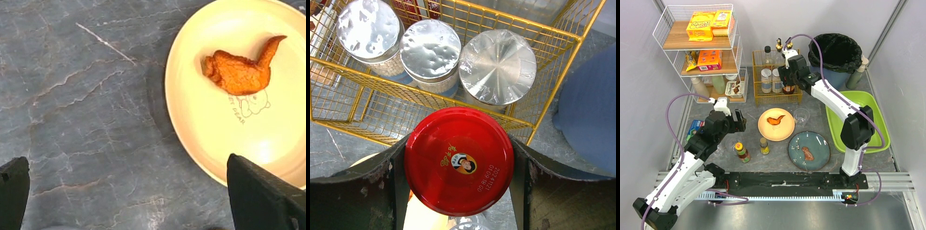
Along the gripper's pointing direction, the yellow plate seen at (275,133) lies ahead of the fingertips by 147 mm.
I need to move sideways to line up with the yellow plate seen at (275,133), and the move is 150 mm to the right.
